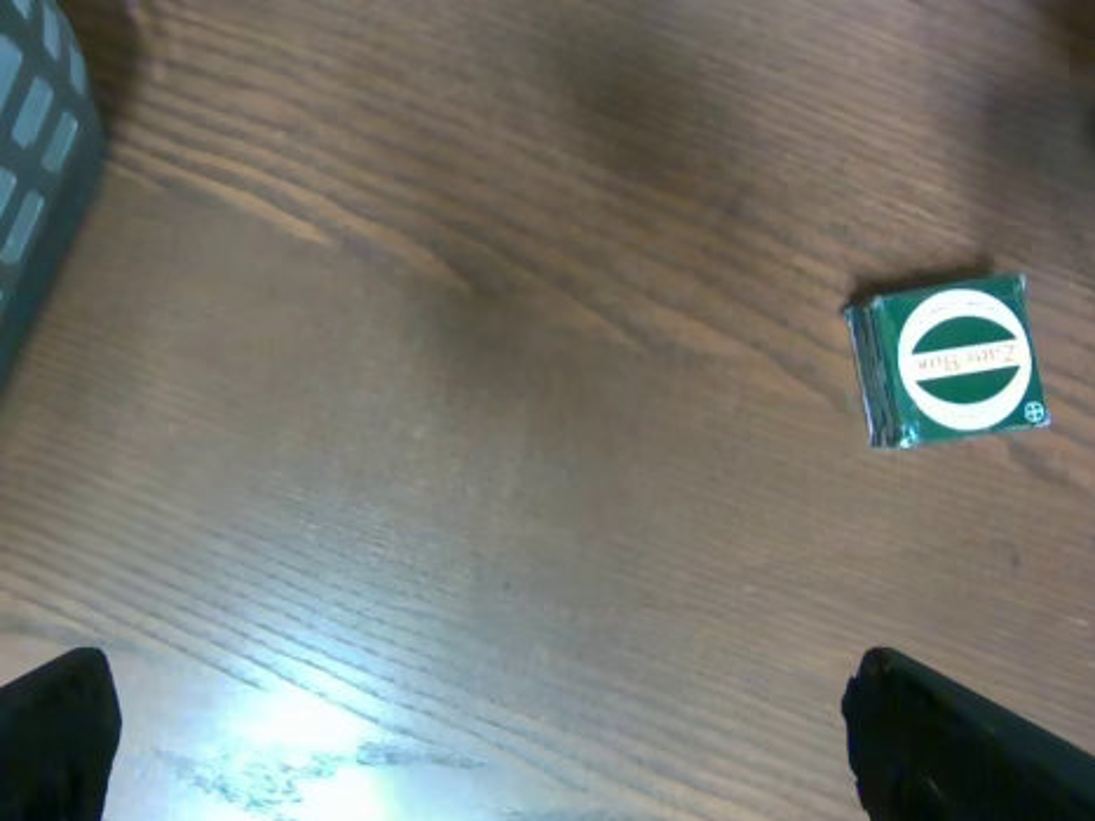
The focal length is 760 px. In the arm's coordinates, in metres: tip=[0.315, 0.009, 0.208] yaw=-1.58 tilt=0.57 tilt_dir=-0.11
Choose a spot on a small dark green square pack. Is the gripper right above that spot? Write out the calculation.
Small dark green square pack: at (946, 355)
Where the gripper would land: (437, 562)
Gap right in the image ≈ 0.201 m
Gap up in the image ≈ 0.084 m
Image right, in the arm's axes = (cos(yaw), sin(yaw)) = (cos(-1.58), sin(-1.58)) = (-0.009, -1.000)
Image up, in the arm's axes = (-sin(yaw), cos(yaw)) = (1.000, -0.009)
Move = gap right * image right + gap up * image up = 0.201 * (-0.009, -1.000) + 0.084 * (1.000, -0.009) = (0.082, -0.202) m
Target = tip + move = (0.315, 0.009) + (0.082, -0.202) = (0.397, -0.193) m
Distance to move = sqrt(0.082^2 + (-0.202)^2) = 0.218 m
Lined up (within 0.02 m)? 0.218 >= 0.02, so no
